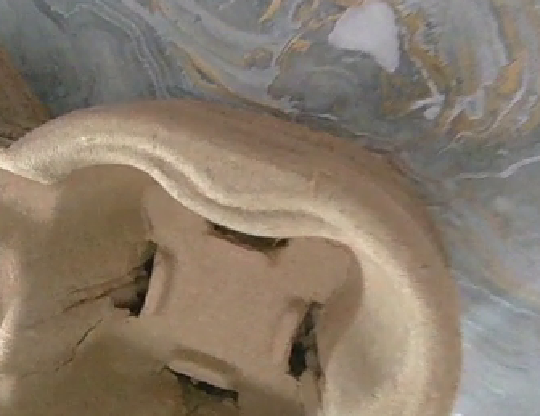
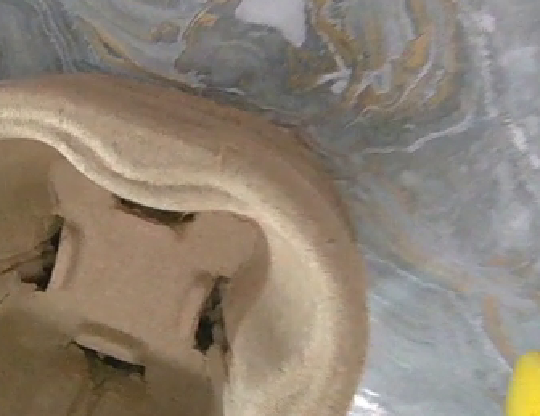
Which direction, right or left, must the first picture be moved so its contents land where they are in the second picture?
left
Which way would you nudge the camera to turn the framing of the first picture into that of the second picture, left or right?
right
